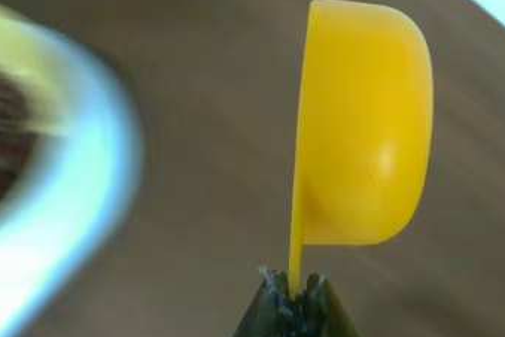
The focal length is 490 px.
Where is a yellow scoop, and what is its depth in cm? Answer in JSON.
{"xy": [364, 118], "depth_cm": 10.5}
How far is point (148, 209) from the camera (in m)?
0.290
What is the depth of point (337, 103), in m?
0.105
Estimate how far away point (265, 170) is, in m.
0.318
